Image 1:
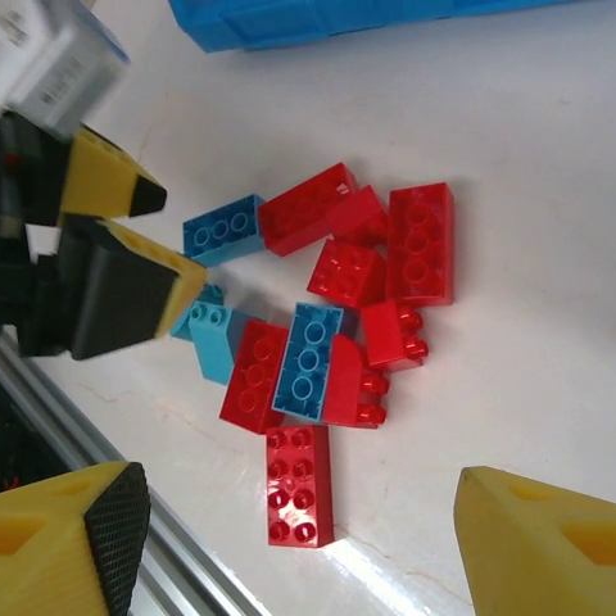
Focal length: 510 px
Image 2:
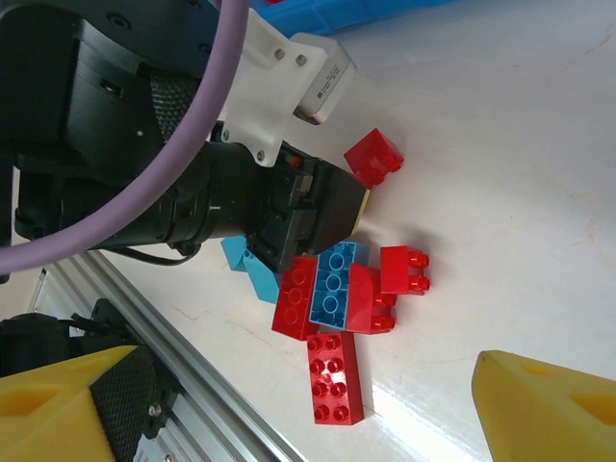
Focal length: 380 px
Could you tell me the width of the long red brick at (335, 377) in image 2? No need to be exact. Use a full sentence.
Edge to edge, the long red brick at (335, 377) in image 2 spans 4 cm.
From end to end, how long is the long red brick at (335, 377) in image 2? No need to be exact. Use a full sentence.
The actual length of the long red brick at (335, 377) in image 2 is close to 6 cm.
